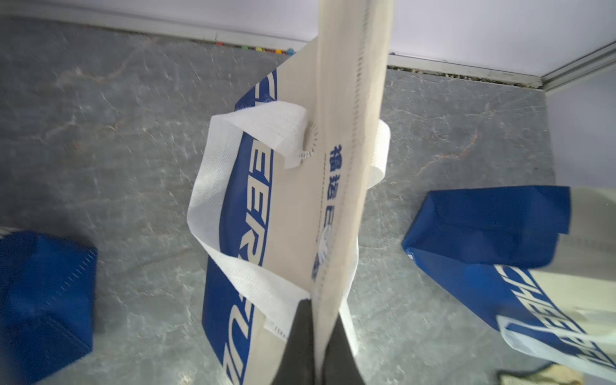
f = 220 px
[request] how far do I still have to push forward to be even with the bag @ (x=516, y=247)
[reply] approx. 123 millimeters
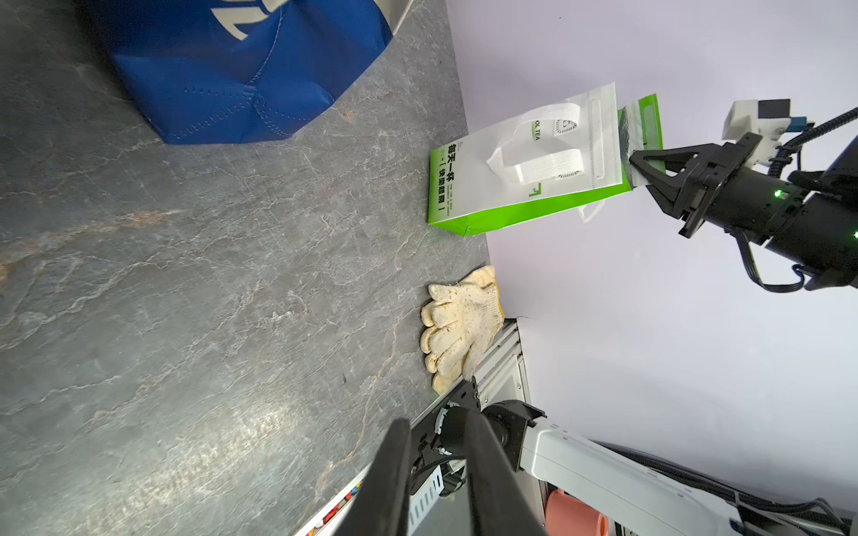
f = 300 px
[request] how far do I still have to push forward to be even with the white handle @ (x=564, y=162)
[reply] approx. 297 millimeters
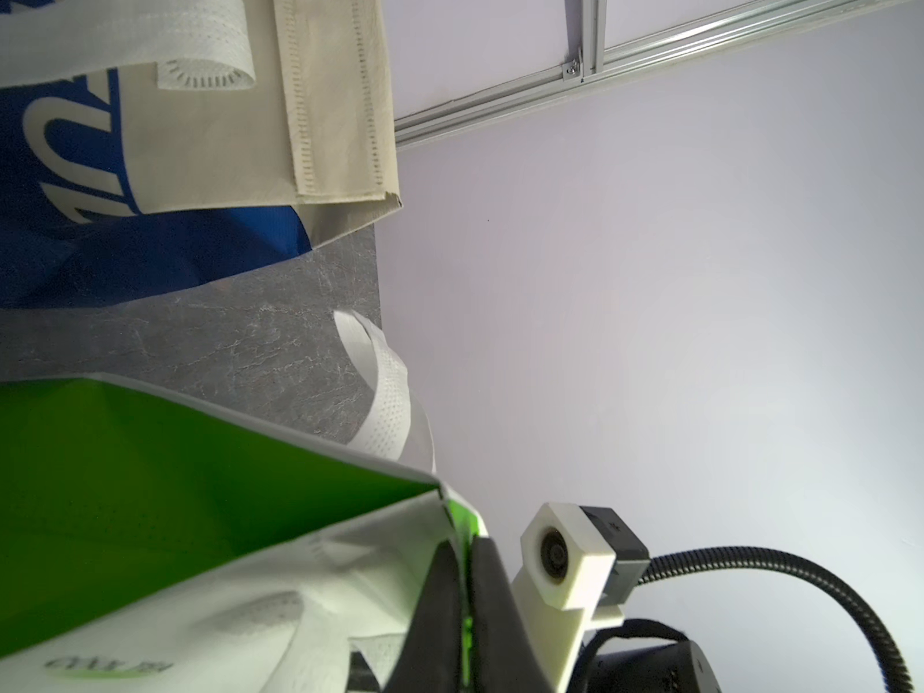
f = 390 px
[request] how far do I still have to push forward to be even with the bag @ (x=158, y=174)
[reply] approx. 76 millimeters
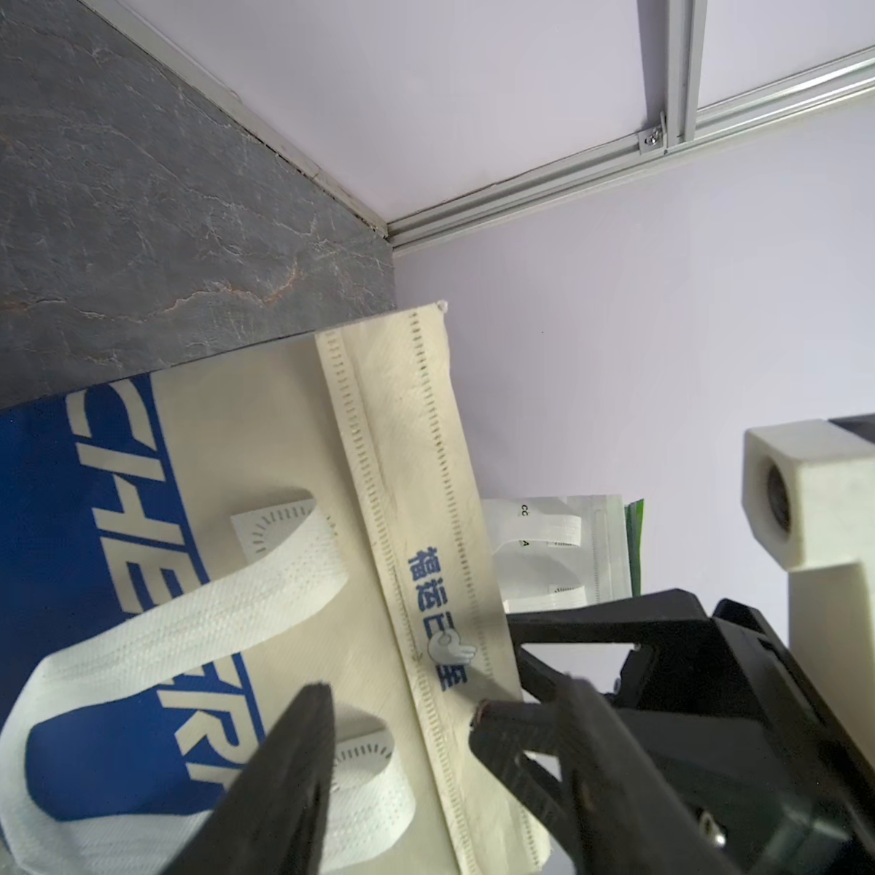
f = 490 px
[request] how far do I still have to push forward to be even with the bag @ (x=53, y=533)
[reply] approx. 55 millimeters
